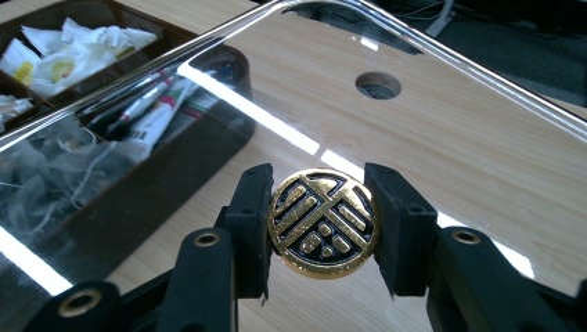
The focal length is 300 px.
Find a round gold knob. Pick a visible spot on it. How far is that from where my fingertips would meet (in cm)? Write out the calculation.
Where the fingertips would meet: at (316, 183), depth ≈ 11.2 cm
Round gold knob: at (323, 224), depth ≈ 8.7 cm
Forward = object depth − fingertip depth = 8.7 − 11.2 = -2.5 cm
Right of the fingertips ≈ 0.0 cm
Down from the fingertips ≈ 1.0 cm
Total distance = √(forward² + right² + down²) = √((-2.5)² + 0.0² + 1.0²) = 2.7 cm
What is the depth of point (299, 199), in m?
0.091
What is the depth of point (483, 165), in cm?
26.3
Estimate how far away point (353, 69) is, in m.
0.350
